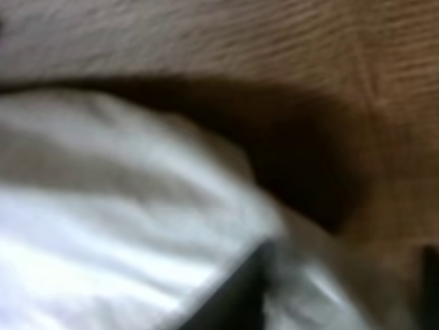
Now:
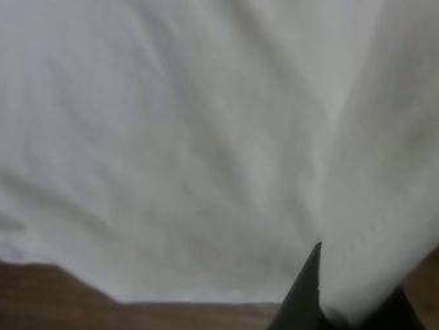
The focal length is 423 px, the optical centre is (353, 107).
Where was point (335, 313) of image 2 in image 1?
on the gripper
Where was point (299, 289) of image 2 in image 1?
on the gripper
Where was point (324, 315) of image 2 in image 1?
on the gripper
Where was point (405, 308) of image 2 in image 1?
on the gripper
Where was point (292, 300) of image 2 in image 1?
on the gripper
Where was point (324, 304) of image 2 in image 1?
on the gripper
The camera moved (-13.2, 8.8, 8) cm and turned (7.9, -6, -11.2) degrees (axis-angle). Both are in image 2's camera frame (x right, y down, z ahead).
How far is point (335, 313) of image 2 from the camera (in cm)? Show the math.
Same point in image 1: it moves with the camera, so can't triangulate
Depth ≈ 6.4 cm
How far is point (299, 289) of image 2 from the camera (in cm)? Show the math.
Same point in image 1: it moves with the camera, so can't triangulate
Depth ≈ 7.0 cm
